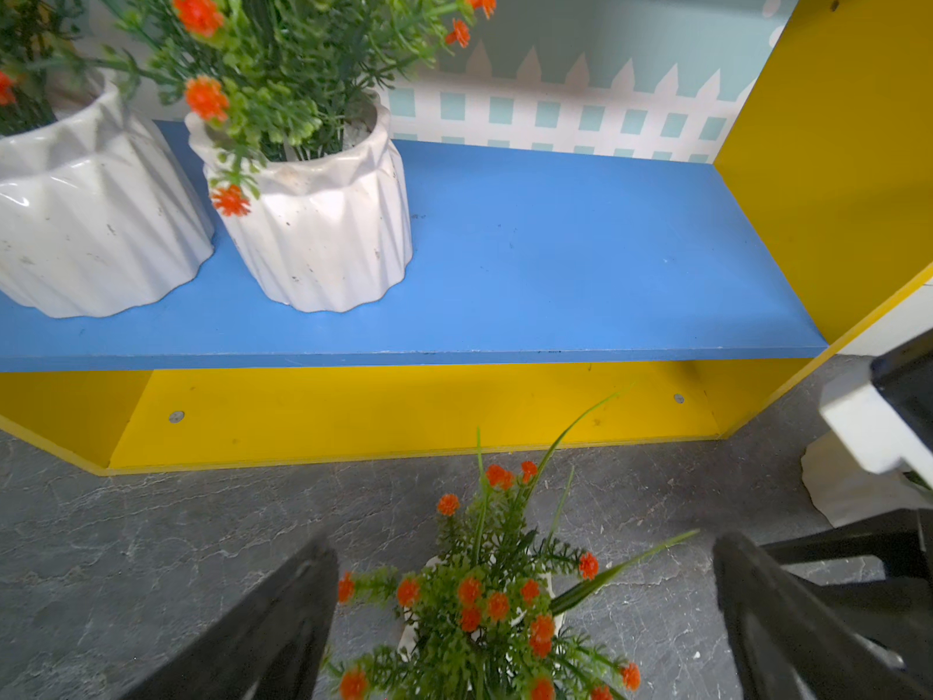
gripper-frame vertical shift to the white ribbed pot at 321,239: up 4.5 cm
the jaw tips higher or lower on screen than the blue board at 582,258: lower
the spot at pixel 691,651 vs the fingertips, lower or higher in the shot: lower
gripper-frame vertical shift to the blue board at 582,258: up 1.2 cm
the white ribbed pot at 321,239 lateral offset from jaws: left 9.3 cm
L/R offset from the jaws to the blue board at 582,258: right 4.1 cm
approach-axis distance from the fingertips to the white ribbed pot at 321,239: 11.8 cm
